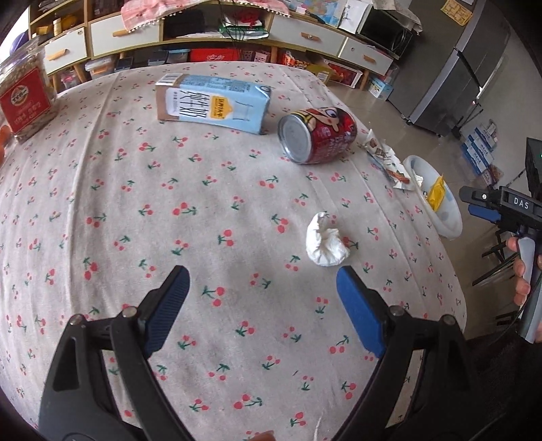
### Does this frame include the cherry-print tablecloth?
yes

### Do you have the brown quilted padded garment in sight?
no

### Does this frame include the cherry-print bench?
no

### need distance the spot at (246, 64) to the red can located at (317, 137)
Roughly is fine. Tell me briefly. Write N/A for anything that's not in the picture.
About 26 centimetres.

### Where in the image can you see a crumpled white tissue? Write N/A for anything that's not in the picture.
(325, 243)

